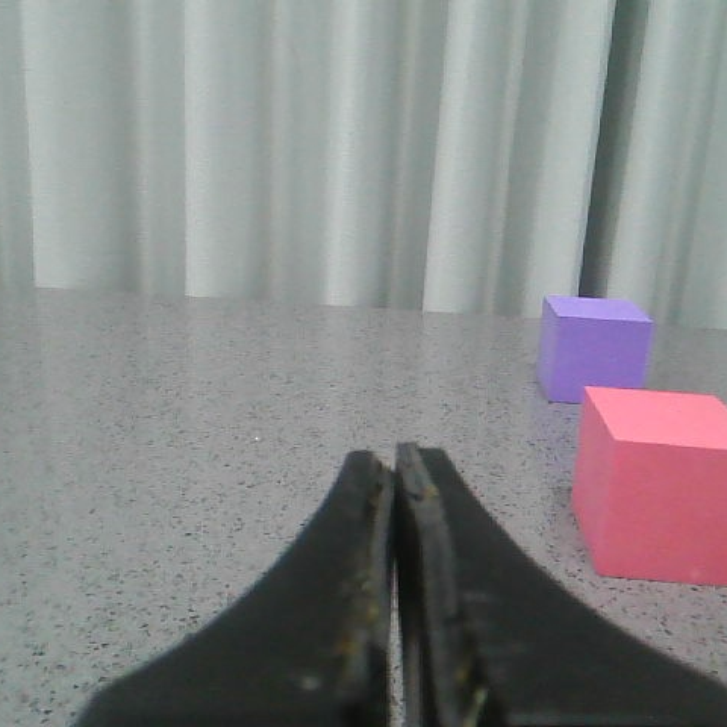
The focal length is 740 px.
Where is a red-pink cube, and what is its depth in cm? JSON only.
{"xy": [671, 470], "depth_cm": 28.9}
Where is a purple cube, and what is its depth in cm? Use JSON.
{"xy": [594, 344], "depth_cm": 47.9}
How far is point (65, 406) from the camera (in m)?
0.440
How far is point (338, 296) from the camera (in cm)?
71.6
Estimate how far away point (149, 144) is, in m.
0.716
